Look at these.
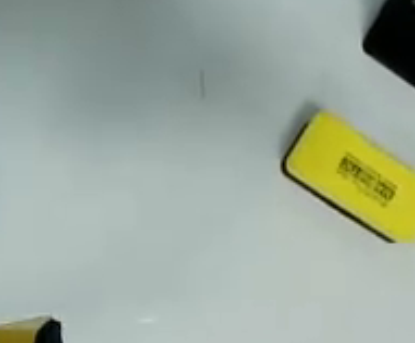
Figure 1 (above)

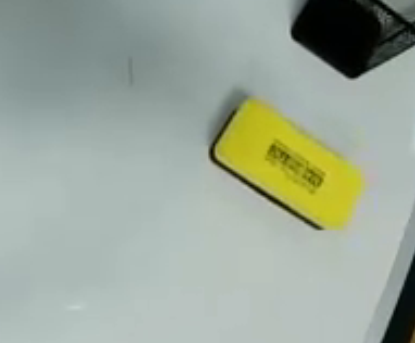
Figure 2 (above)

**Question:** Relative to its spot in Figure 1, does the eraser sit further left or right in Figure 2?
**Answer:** left

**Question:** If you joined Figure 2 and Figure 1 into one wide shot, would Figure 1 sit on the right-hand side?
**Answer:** no

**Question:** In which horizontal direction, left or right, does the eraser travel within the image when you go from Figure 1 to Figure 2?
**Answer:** left

